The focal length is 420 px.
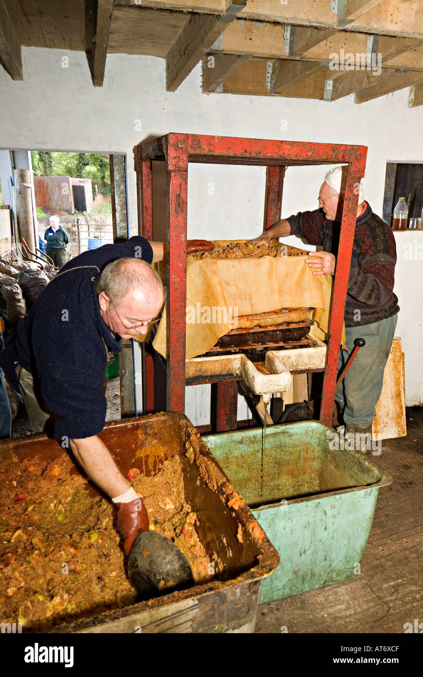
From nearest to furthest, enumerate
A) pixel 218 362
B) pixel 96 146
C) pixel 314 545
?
1. pixel 314 545
2. pixel 218 362
3. pixel 96 146

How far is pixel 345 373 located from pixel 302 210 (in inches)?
67.1

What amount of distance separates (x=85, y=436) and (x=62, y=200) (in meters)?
16.2

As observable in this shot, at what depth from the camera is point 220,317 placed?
8.85 ft

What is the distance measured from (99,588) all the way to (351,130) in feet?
14.2

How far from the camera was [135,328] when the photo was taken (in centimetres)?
200

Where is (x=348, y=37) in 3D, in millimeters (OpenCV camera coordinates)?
(942, -2070, 2920)

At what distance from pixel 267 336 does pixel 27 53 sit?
283 cm

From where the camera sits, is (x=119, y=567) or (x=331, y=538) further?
(x=331, y=538)

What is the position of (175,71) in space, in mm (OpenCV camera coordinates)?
(-272, -2037, 3240)

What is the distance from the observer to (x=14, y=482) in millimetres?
2062

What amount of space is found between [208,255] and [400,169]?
3078mm

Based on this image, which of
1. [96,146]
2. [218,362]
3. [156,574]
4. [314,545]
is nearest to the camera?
[156,574]

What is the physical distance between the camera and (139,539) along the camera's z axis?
5.85ft

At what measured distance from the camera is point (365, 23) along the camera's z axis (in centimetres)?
244

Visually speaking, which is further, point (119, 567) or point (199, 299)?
point (199, 299)

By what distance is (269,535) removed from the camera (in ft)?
7.28

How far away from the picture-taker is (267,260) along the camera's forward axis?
2.78 meters

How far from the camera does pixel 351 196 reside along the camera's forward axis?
266 centimetres

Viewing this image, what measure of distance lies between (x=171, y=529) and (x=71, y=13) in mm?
3139

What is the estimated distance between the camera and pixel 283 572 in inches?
93.2

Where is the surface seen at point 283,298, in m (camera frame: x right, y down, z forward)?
(0.49, -0.27, 2.88)

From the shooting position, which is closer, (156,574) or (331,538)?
(156,574)
